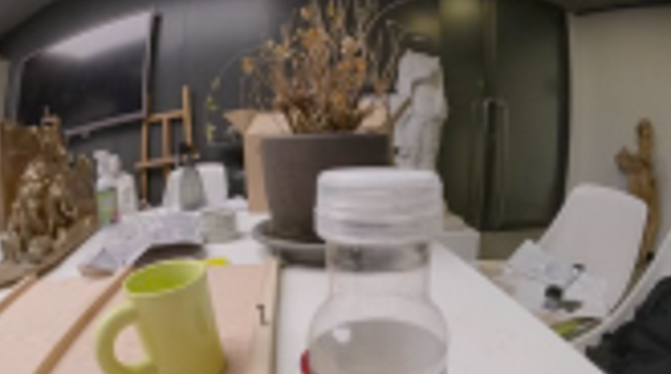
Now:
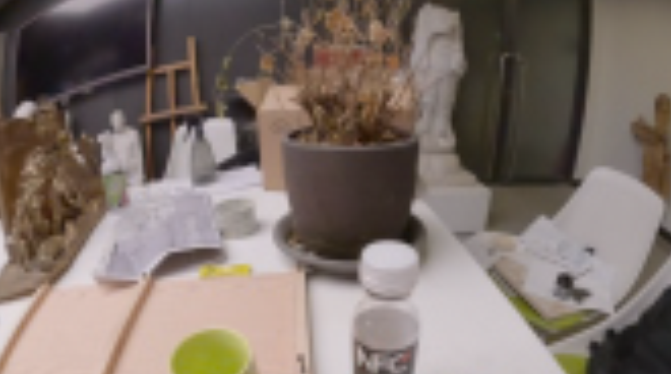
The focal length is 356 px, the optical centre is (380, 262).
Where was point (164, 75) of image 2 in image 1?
[159, 123]
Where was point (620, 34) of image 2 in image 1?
[598, 68]
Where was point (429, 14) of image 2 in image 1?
[410, 60]
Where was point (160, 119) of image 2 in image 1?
[155, 166]
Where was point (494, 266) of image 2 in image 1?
hidden
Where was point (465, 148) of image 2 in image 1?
[453, 195]
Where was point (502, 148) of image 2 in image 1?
[489, 194]
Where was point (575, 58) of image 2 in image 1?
[556, 99]
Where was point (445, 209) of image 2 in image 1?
hidden
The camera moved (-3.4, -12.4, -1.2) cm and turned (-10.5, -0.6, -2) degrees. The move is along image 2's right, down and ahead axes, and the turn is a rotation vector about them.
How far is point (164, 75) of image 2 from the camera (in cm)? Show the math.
In image 1: (159, 123)
Lens distortion: too large to triangulate
Depth by eye ≈ 190.4 cm
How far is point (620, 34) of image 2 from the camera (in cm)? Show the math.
In image 1: (598, 68)
Lens distortion: too large to triangulate
Depth by eye ≈ 241.1 cm
